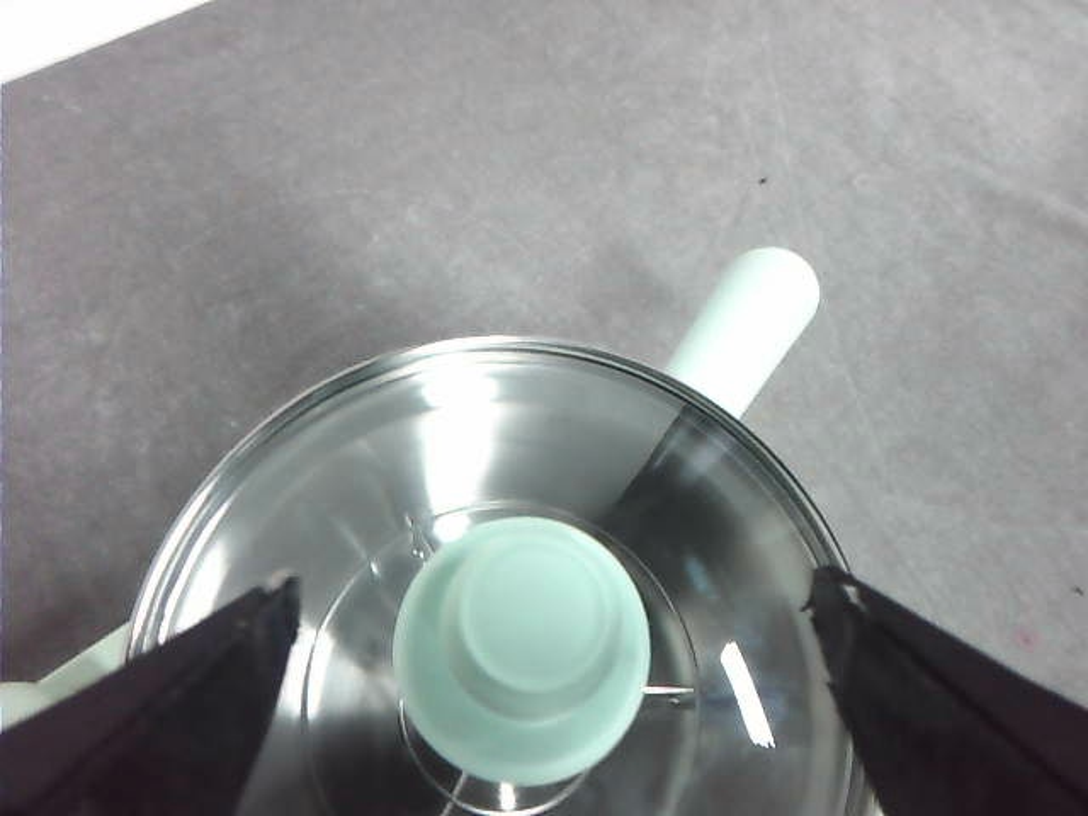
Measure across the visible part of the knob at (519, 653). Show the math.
True size ≈ 4.9 cm
Edges: (393, 653), (650, 653)
Size in pixels = 650 − 393 = 257 px
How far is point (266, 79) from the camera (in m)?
0.428
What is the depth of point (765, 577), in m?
0.195
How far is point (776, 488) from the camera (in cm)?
19.2
